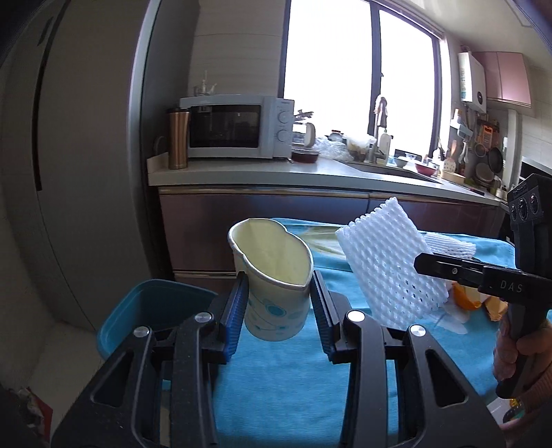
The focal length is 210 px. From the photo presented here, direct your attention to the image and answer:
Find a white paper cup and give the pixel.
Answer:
(273, 276)

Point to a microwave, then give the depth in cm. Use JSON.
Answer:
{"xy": [238, 126], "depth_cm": 73.4}

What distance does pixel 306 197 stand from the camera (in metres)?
0.692

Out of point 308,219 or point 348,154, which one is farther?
point 348,154

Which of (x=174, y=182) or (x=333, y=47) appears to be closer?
(x=174, y=182)

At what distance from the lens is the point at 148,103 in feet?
1.648

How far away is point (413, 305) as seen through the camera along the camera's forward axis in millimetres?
156

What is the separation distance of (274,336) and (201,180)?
0.577 m

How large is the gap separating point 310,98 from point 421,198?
893mm

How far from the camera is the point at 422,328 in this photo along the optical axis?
0.212ft

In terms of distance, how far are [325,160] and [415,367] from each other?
3.510ft

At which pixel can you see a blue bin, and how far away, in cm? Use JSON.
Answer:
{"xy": [152, 303], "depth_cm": 34.3}

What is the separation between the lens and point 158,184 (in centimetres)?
58.8

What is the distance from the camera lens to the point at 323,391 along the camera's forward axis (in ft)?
0.514

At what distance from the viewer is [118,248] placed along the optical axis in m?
0.556

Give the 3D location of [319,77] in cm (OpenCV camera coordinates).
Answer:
(26.4, -93.8, 111.1)

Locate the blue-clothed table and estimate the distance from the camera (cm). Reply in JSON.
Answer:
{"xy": [283, 372], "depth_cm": 17.7}

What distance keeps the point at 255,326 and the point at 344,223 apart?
0.677 m

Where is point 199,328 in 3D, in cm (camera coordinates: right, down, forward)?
(-3.1, 4.2, 7.2)

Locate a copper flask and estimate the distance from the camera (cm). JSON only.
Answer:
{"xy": [178, 138], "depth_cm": 58.8}

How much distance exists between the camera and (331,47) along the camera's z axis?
3.352 feet

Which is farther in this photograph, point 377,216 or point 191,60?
point 191,60
